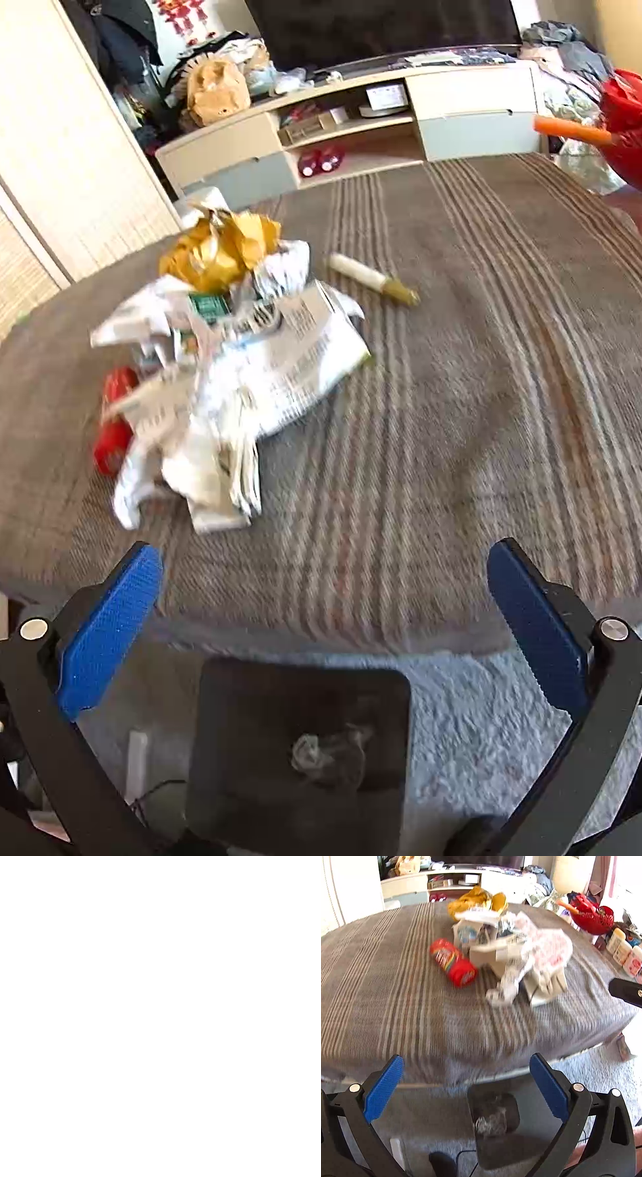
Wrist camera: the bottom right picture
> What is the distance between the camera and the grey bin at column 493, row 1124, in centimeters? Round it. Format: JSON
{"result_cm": 38}
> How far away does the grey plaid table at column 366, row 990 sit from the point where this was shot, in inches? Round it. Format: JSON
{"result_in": 8}
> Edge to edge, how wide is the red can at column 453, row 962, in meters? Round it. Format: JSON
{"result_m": 0.03}
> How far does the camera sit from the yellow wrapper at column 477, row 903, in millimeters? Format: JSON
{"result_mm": 253}
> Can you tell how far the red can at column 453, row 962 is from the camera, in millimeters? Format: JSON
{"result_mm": 198}
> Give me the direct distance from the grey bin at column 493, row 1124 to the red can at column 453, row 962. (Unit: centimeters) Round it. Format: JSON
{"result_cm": 46}
